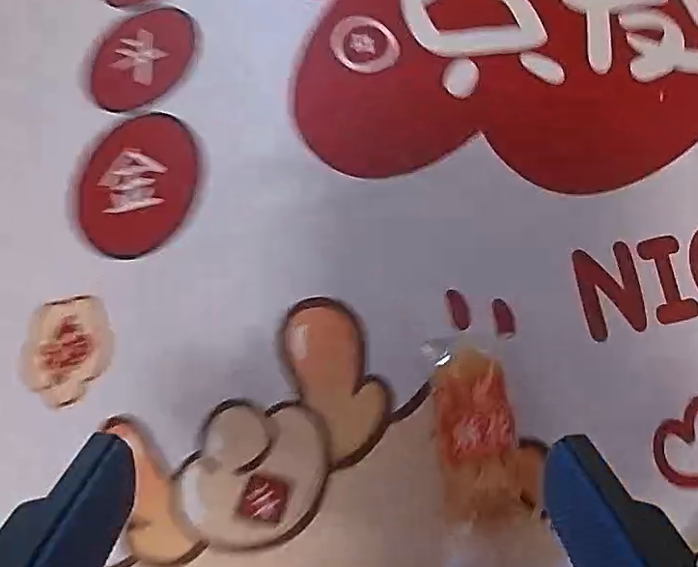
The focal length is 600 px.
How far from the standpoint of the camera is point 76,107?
23.1 centimetres

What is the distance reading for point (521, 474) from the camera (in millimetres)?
167

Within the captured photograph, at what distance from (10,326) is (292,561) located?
13.4cm

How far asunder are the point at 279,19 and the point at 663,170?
16.9 cm

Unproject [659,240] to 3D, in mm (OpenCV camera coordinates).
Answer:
(109, -15, 189)

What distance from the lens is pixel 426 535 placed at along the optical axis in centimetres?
16.2

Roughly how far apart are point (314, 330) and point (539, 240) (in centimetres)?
8.1

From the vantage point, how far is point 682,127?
0.204m

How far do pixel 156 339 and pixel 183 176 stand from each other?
0.063 metres

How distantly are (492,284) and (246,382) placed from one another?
84 mm

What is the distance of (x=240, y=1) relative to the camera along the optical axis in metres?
0.245

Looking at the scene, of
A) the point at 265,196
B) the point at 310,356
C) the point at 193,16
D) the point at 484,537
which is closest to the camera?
the point at 484,537

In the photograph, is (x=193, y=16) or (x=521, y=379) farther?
(x=193, y=16)

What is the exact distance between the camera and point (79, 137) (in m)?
0.225

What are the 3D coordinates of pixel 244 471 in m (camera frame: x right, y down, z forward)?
(-0.032, 0.057, 0.173)

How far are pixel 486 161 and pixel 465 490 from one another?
112mm

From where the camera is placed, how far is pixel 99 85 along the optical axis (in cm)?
23.4

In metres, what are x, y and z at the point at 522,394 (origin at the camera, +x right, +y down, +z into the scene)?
(0.053, 0.034, 0.175)

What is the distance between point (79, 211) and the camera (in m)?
0.212

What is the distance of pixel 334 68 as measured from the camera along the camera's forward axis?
22.5 cm

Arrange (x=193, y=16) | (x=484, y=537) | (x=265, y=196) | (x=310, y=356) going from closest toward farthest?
(x=484, y=537)
(x=310, y=356)
(x=265, y=196)
(x=193, y=16)

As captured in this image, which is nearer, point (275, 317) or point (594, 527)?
point (594, 527)

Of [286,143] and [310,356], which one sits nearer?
[310,356]
